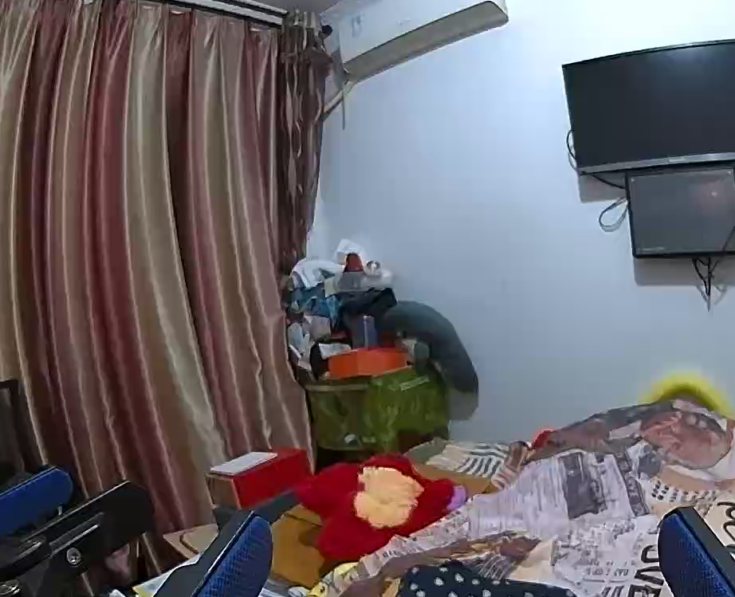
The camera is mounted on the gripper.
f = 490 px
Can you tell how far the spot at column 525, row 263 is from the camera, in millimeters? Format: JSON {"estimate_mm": 1829}
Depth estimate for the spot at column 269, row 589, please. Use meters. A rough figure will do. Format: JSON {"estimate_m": 0.77}
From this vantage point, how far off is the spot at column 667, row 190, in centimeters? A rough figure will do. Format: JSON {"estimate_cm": 137}
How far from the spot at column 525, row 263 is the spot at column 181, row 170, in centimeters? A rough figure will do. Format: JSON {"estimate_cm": 148}
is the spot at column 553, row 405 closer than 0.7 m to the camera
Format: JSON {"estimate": false}
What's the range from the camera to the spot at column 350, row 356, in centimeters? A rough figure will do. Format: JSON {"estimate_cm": 180}
